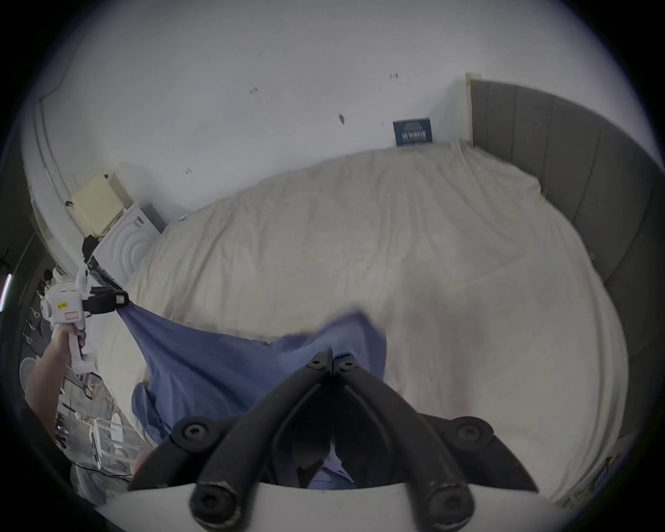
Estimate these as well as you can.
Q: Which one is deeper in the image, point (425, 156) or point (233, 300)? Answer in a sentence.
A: Point (425, 156) is further away.
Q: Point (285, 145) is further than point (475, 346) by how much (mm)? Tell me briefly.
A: Around 625 millimetres, I think.
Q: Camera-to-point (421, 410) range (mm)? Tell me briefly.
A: Roughly 192 millimetres.
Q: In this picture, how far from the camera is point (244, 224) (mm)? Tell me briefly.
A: Looks like 634 millimetres.
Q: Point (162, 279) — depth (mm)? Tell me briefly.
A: Maybe 603 millimetres.
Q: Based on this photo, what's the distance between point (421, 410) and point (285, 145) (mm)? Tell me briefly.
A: roughly 1073 millimetres
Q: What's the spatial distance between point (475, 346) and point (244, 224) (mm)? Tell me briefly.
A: 706 millimetres or so.
